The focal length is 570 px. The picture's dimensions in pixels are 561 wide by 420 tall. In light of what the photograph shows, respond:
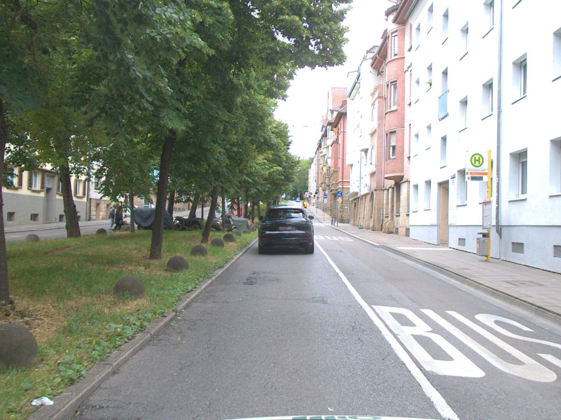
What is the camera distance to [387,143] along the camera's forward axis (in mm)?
37898

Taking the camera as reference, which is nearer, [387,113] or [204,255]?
[204,255]

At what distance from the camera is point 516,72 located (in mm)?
17483

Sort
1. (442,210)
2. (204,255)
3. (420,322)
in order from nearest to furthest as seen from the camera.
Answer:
1. (420,322)
2. (204,255)
3. (442,210)

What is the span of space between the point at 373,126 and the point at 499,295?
121 feet

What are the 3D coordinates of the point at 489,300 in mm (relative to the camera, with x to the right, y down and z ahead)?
(4083, 1695, 10891)

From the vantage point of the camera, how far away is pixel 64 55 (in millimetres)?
12408

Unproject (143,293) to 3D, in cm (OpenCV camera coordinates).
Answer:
(-210, 124, 884)

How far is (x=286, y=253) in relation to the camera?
66.4ft

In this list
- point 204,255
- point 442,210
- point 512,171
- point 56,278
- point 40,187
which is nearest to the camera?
point 56,278

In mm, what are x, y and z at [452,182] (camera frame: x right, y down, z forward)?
(7378, -1128, 24024)

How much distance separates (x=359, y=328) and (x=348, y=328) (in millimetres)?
151

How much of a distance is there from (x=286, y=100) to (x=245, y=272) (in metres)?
14.1

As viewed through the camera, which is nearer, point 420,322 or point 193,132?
point 420,322

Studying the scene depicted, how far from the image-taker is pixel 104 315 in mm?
7218

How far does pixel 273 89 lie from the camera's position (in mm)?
23160

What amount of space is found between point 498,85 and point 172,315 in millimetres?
15050

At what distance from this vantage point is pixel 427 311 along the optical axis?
908 cm

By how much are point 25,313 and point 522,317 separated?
24.2 feet

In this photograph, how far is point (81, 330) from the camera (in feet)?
20.6

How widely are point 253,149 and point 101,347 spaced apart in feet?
66.8

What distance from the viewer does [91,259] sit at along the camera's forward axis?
13.1 m

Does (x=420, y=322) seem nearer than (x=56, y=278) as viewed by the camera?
Yes
